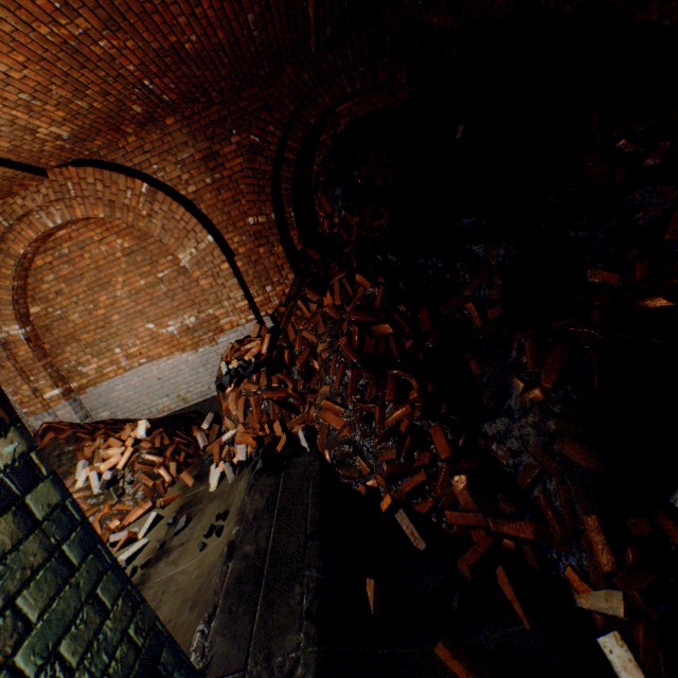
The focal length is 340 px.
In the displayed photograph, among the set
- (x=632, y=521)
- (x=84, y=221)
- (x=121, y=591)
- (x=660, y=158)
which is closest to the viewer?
(x=121, y=591)

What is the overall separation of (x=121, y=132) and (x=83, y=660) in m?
5.91

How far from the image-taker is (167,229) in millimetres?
5355

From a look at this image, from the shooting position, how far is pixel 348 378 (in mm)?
3650

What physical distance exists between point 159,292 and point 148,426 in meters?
2.28

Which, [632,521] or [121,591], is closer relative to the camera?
[121,591]

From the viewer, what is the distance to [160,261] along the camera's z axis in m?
5.80

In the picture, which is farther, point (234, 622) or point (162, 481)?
point (162, 481)

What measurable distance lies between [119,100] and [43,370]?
4.64 metres

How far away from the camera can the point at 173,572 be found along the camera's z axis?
3.23 meters

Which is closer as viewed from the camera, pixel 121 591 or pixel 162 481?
pixel 121 591

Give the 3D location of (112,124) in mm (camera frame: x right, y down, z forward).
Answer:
(-3010, -2855, 4512)

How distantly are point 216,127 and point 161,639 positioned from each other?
576cm

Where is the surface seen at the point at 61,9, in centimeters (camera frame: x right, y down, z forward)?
(-222, -264, 272)

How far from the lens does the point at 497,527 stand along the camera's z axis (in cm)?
235

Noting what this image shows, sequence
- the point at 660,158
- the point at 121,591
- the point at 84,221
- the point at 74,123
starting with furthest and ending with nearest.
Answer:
1. the point at 84,221
2. the point at 74,123
3. the point at 660,158
4. the point at 121,591

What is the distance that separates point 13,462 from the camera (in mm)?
950

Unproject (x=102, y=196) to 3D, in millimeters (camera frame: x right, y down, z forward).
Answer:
(-3544, -2133, 5074)

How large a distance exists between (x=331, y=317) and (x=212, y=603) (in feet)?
9.52

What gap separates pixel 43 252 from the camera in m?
5.68

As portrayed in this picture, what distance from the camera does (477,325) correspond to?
11.5 feet

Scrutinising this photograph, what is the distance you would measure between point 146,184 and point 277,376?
3451 millimetres

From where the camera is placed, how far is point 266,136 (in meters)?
4.93
